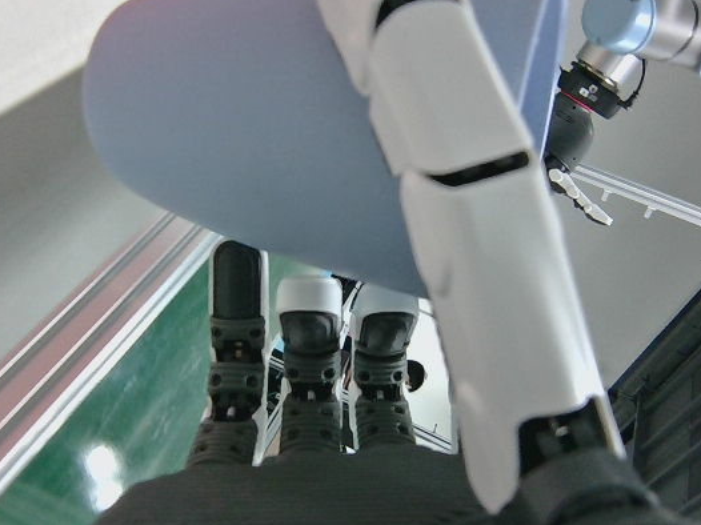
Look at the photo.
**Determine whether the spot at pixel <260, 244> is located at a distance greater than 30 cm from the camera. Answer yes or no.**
no

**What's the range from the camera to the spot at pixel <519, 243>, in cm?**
Somewhere near 8 cm.

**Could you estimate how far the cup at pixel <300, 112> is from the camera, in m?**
The cup at pixel <300, 112> sits about 0.12 m away.

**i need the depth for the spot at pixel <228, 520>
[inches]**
Roughly 4 in from the viewpoint.

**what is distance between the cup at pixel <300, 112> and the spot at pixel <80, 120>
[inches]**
I'd say 19 in.

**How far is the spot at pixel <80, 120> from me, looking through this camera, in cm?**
The spot at pixel <80, 120> sits about 54 cm away.

